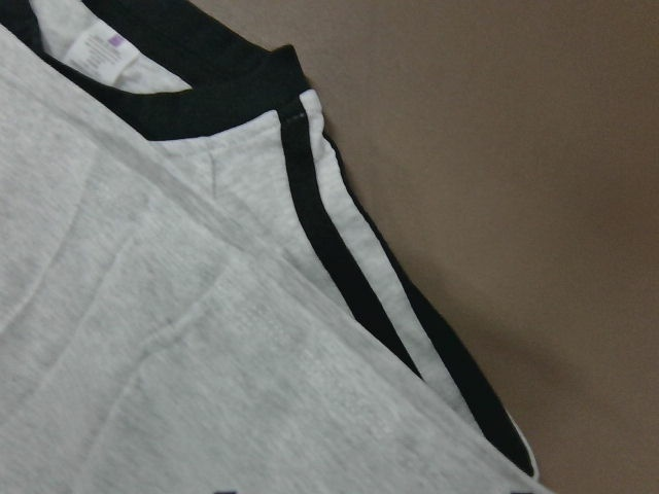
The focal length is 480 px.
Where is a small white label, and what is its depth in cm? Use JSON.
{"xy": [99, 54], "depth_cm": 20.8}
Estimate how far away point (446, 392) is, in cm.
17.5
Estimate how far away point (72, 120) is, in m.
0.202
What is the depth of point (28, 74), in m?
0.207
